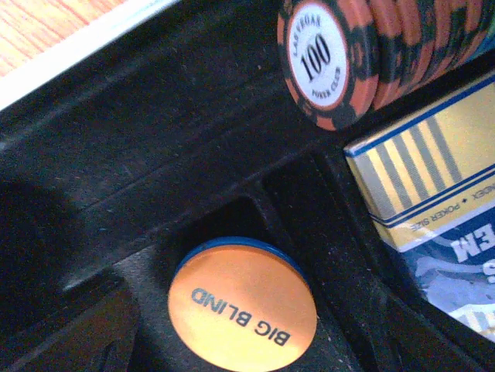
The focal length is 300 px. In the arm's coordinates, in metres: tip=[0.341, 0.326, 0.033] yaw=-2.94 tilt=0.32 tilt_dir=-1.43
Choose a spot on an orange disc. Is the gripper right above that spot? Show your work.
Orange disc: pixel (243, 309)
Where the gripper would land: (251, 291)
Error right in the picture ≈ -0.003 m
Error up in the picture ≈ -0.008 m
Picture right, in the arm's axes = (cos(yaw), sin(yaw)) = (cos(-2.94), sin(-2.94)) = (-0.980, -0.200)
Picture up, in the arm's axes = (-sin(yaw), cos(yaw)) = (0.200, -0.980)
Move = error right * picture right + error up * picture up = -0.003 * (-0.980, -0.200) + (-0.008) * (0.200, -0.980) = (0.001, 0.008) m
Goal = tip + move = (0.341, 0.326) + (0.001, 0.008) = (0.342, 0.334) m
Distance to move = sqrt(0.001^2 + 0.008^2) = 0.008 m
Lined up (within 0.02 m)? 0.008 < 0.02, so yes
